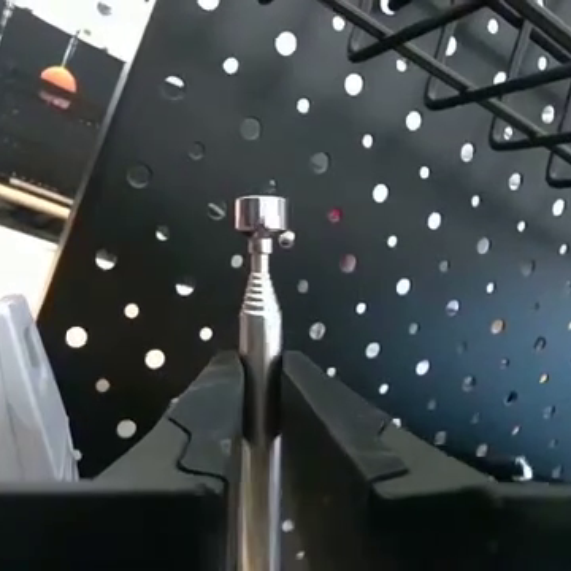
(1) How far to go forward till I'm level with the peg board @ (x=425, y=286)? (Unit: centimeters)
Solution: Looks like 8.0 cm.
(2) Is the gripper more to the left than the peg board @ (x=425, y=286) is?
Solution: yes
